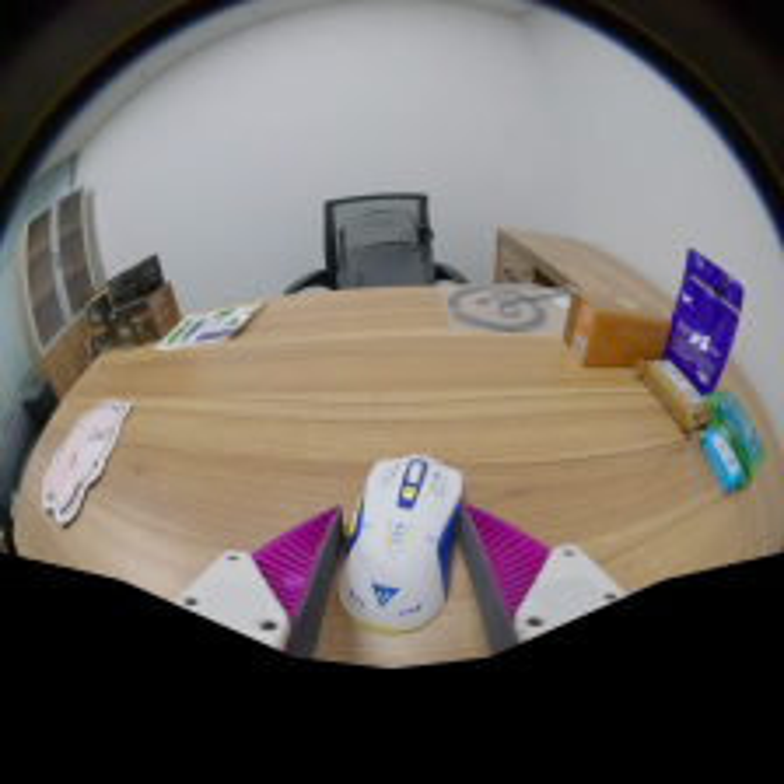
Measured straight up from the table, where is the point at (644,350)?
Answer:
2.8 cm
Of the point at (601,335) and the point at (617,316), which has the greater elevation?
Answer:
The point at (617,316)
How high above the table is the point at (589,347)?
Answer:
2.7 cm
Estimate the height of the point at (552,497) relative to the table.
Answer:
0.0 cm
